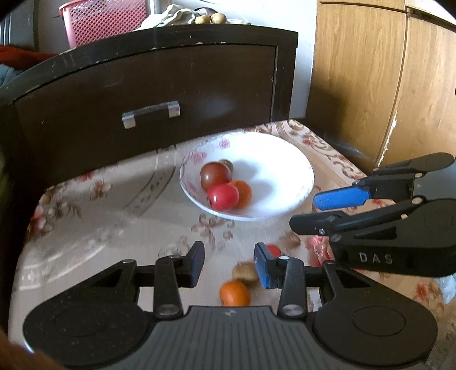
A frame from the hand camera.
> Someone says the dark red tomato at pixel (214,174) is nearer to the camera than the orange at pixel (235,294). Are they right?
No.
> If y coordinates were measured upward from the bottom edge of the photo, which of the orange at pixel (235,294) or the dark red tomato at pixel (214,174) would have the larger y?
The dark red tomato.
